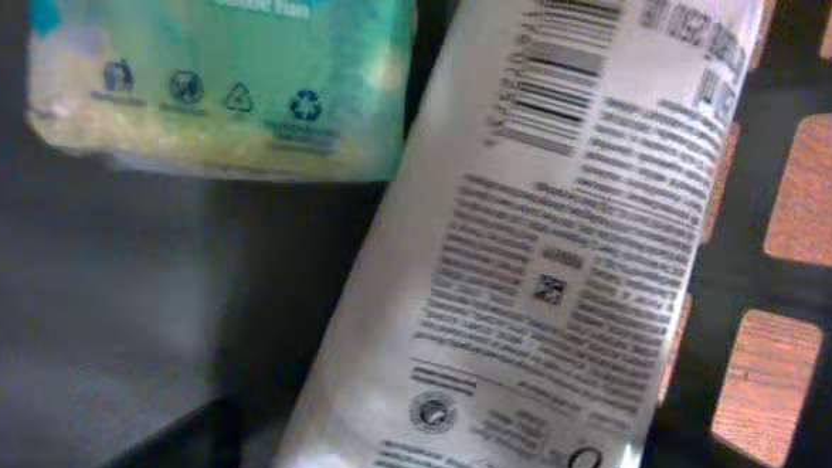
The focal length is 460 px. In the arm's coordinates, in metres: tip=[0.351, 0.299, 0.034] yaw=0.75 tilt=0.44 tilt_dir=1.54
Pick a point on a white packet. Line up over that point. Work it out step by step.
White packet: at (476, 402)
Spot straight below the gripper: (427, 419)
Offset right in the image ≈ 0.000 m
Offset up in the image ≈ 0.015 m
Image right, in the arm's axes = (cos(yaw), sin(yaw)) = (cos(0.75), sin(0.75)) = (0.732, 0.682)
Image up, in the arm's axes = (-sin(yaw), cos(yaw)) = (-0.682, 0.732)
Move = offset right · image right + offset up · image up = 0.000 · (0.732, 0.682) + 0.015 · (-0.682, 0.732) = (-0.010, 0.011) m
New position = tip + move = (0.351, 0.299) + (-0.010, 0.011) = (0.341, 0.310) m
Length of the move = √((-0.010)² + 0.011²) = 0.015 m
Lined up to begin with (within 0.02 m)? 0.015 < 0.02, so yes
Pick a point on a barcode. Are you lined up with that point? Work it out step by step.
Barcode: at (570, 27)
Spot straight below the gripper: (427, 419)
Offset right in the image ≈ 0.014 m
Offset up in the image ≈ 0.071 m
Image right, in the arm's axes = (cos(yaw), sin(yaw)) = (cos(0.75), sin(0.75)) = (0.732, 0.682)
Image up, in the arm's axes = (-sin(yaw), cos(yaw)) = (-0.682, 0.732)
Move = offset right · image right + offset up · image up = 0.014 · (0.732, 0.682) + 0.071 · (-0.682, 0.732) = (-0.038, 0.062) m
New position = tip + move = (0.351, 0.299) + (-0.038, 0.062) = (0.313, 0.361) m
Length of the move = √((-0.038)² + 0.062²) = 0.073 m
Lined up (within 0.02 m)? 0.073 ≥ 0.02, so no
